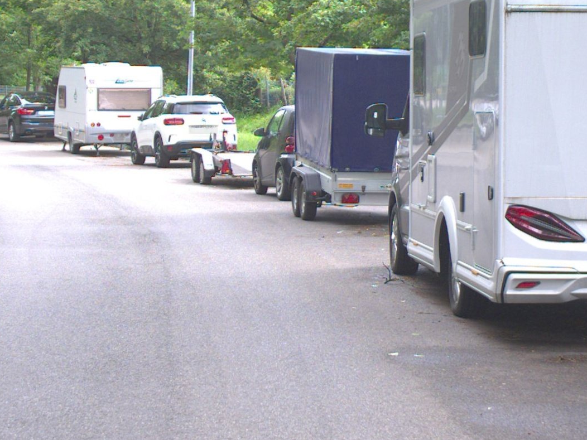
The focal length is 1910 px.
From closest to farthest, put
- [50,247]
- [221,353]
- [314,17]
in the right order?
[221,353], [50,247], [314,17]

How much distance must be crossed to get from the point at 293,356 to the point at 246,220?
13.5 meters

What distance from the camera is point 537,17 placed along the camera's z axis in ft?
41.5

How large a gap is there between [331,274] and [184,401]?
7851 millimetres

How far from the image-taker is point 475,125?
14.2 m

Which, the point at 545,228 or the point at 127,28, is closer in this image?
the point at 545,228

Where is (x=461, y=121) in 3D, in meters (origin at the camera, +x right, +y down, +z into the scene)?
(1.32, -0.78, 15.08)

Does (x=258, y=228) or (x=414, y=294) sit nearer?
(x=414, y=294)

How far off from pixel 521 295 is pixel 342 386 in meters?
2.15

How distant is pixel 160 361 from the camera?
12.1 m

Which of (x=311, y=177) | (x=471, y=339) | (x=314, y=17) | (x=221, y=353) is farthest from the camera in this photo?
(x=314, y=17)

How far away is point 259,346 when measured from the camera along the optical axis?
12824 mm

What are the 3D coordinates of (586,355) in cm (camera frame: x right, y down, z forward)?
(195, 90, 1273)

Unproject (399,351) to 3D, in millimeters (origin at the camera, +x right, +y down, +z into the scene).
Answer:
(705, 868, 12694)

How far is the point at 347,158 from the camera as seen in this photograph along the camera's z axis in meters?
25.2

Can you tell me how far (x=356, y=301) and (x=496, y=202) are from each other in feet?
9.00

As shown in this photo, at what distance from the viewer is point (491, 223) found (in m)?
13.7

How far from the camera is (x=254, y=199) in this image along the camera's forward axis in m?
30.1

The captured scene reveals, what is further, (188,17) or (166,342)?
(188,17)

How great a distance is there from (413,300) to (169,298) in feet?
6.72

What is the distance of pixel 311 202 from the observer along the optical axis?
2706 cm

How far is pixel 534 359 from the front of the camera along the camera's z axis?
12397 millimetres

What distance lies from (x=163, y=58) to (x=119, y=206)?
33700mm
